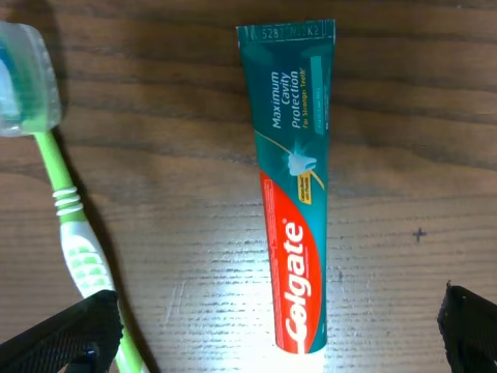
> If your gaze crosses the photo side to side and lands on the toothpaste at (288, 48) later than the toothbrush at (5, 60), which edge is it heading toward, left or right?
right
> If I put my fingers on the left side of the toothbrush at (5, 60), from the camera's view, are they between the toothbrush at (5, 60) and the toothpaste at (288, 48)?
no
